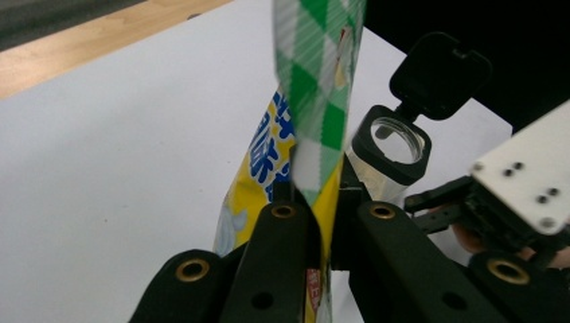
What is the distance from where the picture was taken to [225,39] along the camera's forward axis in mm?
417

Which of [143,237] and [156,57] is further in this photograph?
[156,57]

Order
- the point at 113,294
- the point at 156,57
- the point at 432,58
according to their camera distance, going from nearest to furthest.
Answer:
the point at 113,294, the point at 432,58, the point at 156,57

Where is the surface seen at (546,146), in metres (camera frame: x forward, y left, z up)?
(0.172, -0.155, 0.009)

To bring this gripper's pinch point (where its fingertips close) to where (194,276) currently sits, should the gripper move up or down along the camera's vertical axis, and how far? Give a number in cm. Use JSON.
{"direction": "down", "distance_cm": 2.1}

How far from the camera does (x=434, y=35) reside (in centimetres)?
26.4

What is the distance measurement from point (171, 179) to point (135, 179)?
0.032 metres

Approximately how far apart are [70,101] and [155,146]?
0.098 metres

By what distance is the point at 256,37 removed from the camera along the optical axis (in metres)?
0.441

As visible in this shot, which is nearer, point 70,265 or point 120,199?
point 70,265

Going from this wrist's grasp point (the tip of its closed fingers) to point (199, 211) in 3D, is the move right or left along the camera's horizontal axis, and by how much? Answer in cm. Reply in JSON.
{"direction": "left", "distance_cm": 9.0}

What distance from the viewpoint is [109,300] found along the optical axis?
219 millimetres

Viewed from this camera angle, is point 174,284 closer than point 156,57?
Yes

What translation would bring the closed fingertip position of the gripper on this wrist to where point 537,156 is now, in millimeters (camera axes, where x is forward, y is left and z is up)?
(60, -140, 5)

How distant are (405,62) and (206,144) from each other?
0.723 feet

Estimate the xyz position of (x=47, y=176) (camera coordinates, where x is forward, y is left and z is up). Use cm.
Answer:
(25.1, 20.6, -1.3)

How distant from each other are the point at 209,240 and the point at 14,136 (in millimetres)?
199

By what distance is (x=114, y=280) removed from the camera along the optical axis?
0.226 meters

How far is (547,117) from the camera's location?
178 millimetres

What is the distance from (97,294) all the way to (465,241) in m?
0.302

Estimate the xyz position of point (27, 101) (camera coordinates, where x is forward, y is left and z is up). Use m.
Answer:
(0.283, 0.252, 0.059)

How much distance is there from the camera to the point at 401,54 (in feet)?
1.765

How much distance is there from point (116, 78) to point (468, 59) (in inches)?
14.26

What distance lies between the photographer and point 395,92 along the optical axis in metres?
0.306

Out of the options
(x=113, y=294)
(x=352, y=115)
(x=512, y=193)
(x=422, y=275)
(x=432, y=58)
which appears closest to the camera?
(x=422, y=275)

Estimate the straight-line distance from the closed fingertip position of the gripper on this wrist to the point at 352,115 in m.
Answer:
0.321

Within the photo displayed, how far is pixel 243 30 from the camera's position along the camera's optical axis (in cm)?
44.0
